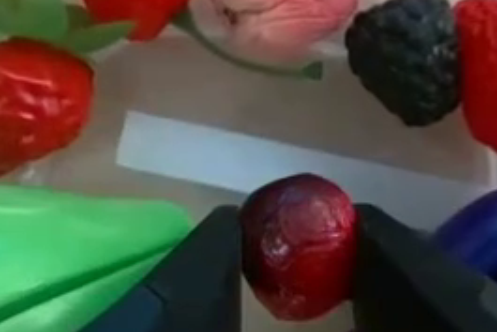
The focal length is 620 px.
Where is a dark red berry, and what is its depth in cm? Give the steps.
Position in the image: (299, 244)
Edge pixels: (299, 175), (299, 321)
Size in the image = 321 − 175 = 146 px
Physical size ≈ 2.4 cm
Distance from the camera = focal length × physical size ÷ size in the image = 620 × 2.4 ÷ 146 = 10.2 cm
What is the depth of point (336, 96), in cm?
13.7
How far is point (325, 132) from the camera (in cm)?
13.7
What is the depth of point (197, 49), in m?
0.14
